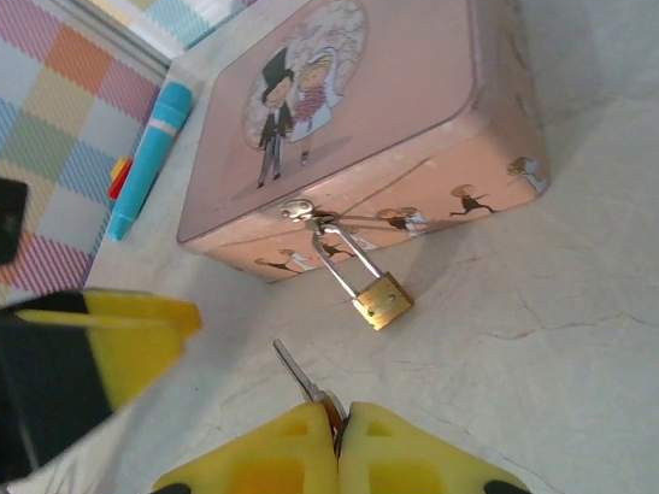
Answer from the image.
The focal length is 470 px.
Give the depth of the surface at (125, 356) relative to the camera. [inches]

About 7 inches

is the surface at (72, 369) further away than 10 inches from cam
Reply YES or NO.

NO

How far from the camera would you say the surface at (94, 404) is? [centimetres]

About 18 centimetres

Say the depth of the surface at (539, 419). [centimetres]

About 22 centimetres

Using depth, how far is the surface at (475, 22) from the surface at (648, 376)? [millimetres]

About 176 millimetres

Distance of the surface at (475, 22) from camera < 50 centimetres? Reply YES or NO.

YES

